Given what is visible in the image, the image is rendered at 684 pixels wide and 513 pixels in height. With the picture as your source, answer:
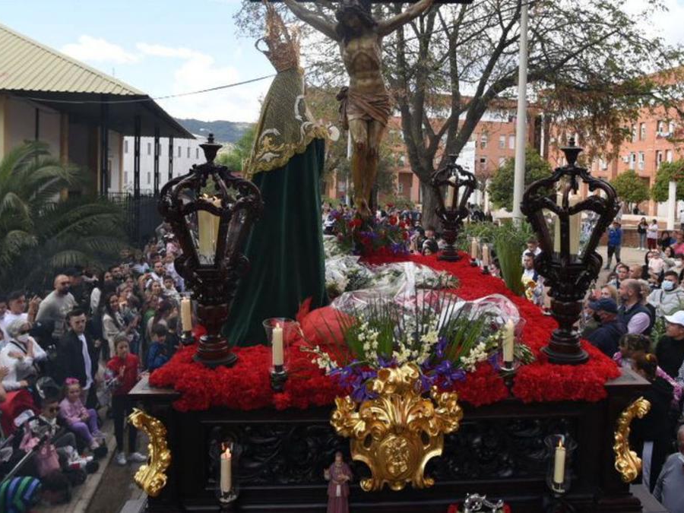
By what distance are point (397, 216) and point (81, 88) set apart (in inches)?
375

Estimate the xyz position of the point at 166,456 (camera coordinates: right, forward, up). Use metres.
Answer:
(-0.99, 4.18, -1.13)

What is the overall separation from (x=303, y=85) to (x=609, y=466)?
3491mm

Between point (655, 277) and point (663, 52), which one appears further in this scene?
point (663, 52)

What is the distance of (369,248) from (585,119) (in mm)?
14242

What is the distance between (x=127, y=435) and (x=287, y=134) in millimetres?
4586

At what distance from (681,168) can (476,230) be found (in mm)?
20414

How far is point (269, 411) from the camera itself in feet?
13.9

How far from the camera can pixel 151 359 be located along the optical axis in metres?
8.27

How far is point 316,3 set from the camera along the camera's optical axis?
7.82m

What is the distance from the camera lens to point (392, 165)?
2186 inches

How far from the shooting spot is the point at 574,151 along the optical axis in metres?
4.49

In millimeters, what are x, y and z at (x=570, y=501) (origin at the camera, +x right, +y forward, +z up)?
(1350, 4325, -1447)

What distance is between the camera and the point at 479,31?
67.8 ft

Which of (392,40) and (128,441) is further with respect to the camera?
(392,40)

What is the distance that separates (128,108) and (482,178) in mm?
33691

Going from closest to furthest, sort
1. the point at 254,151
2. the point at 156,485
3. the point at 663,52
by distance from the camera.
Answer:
1. the point at 156,485
2. the point at 254,151
3. the point at 663,52

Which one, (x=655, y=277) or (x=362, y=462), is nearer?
(x=362, y=462)

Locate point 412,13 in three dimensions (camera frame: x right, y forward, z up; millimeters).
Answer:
(674, 7040, 2331)

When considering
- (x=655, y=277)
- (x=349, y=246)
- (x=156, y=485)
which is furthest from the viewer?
(x=655, y=277)

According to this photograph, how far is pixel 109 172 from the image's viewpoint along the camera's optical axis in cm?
3221

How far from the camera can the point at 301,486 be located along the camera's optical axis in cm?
430

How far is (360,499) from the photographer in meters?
4.33
